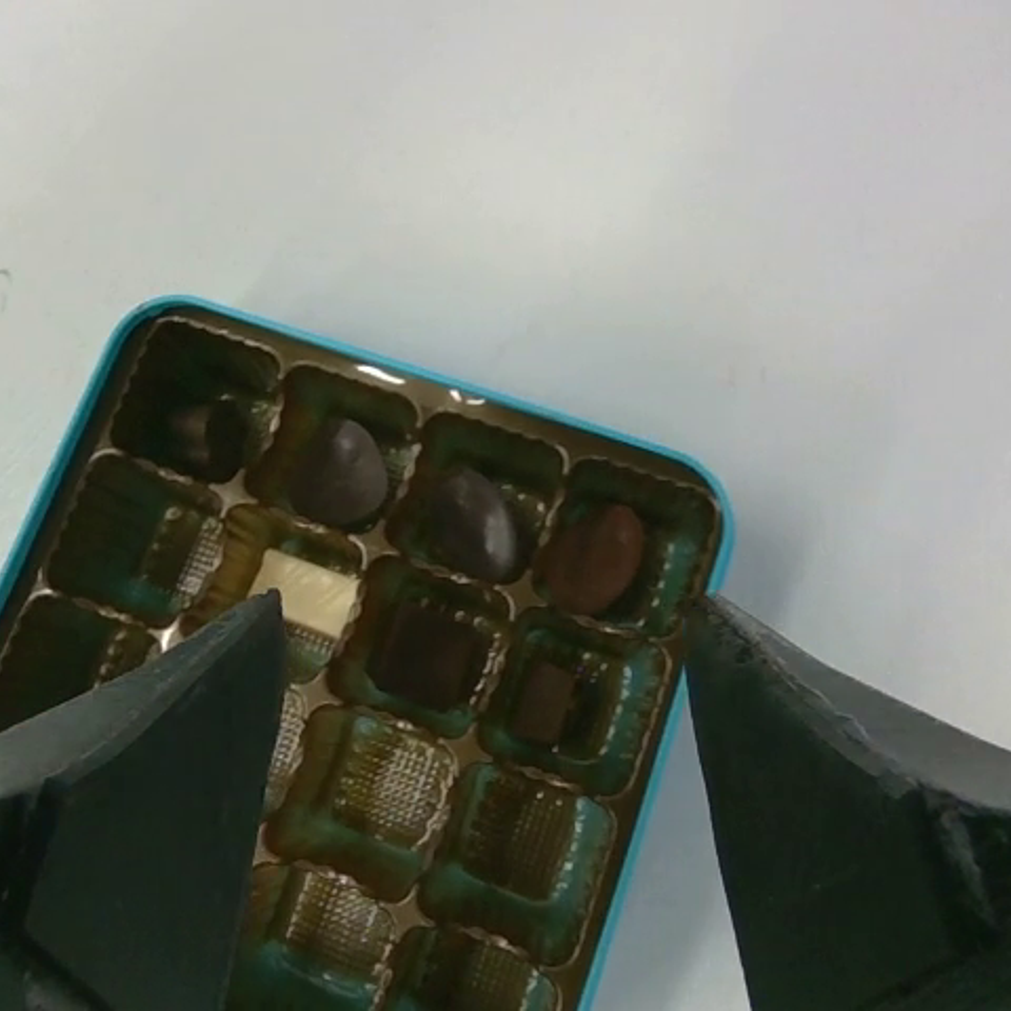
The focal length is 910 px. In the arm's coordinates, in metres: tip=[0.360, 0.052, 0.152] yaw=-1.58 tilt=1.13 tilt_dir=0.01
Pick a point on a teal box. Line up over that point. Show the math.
Teal box: at (710, 506)
Spot straight below the gripper: (499, 658)
Offset right in the image ≈ 0.055 m
Offset up in the image ≈ 0.039 m
Image right, in the arm's axes = (cos(yaw), sin(yaw)) = (cos(-1.58), sin(-1.58)) = (-0.009, -1.000)
Image up, in the arm's axes = (-sin(yaw), cos(yaw)) = (1.000, -0.009)
Move = offset right * image right + offset up * image up = 0.055 * (-0.009, -1.000) + 0.039 * (1.000, -0.009) = (0.039, -0.055) m
New position = tip + move = (0.360, 0.052) + (0.039, -0.055) = (0.399, -0.003) m
Distance to move = sqrt(0.039^2 + (-0.055)^2) = 0.067 m
Already lined up (within 0.02 m)? 0.067 >= 0.02, so no
